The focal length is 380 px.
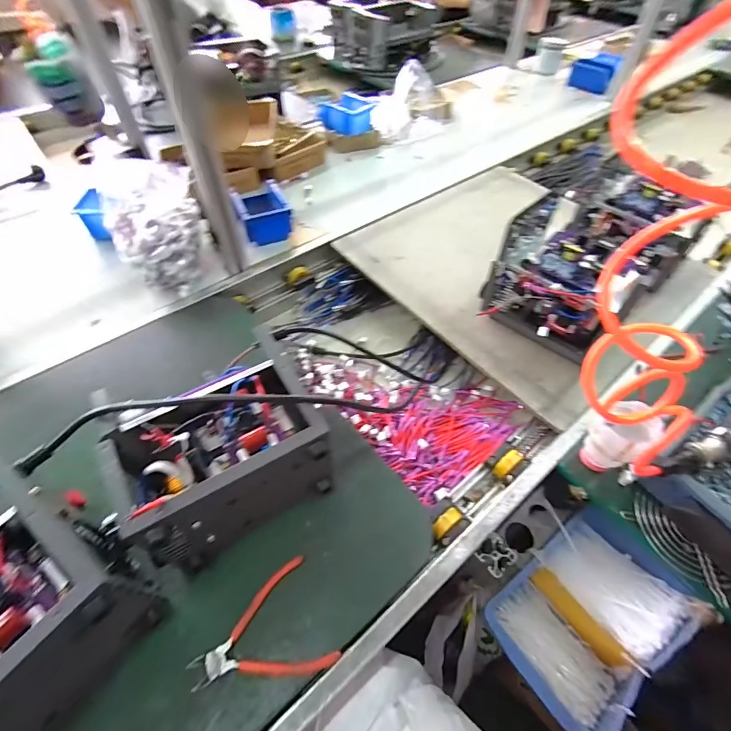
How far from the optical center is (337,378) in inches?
28.38

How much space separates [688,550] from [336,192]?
0.982 m

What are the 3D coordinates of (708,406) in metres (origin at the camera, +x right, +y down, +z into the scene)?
(0.469, 0.056, 0.525)

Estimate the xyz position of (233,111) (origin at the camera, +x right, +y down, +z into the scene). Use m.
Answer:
(-0.428, -0.821, 1.242)

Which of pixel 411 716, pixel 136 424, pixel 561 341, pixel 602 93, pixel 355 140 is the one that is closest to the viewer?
pixel 136 424

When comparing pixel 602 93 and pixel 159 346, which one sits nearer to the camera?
pixel 159 346

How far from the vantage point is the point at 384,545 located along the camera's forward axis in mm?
482

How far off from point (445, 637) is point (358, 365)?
0.592 meters

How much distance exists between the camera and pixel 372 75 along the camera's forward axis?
1546mm

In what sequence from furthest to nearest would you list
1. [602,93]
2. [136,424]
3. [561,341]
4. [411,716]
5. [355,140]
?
[602,93] > [355,140] > [561,341] > [411,716] > [136,424]

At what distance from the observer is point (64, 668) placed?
13.16 inches

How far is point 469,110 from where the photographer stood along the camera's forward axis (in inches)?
51.73

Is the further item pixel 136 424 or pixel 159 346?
pixel 159 346

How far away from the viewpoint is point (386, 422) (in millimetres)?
639

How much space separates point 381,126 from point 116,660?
4.143 ft

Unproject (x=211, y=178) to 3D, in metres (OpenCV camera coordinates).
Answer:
(-0.255, -0.309, 0.637)

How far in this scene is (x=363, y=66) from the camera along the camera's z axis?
153.9cm

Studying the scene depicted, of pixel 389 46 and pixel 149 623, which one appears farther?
pixel 389 46

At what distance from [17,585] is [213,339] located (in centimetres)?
44.5

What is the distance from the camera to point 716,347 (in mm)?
685

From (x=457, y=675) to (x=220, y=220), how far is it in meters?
0.927

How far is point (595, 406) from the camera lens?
0.405m

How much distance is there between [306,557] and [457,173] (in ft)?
3.406
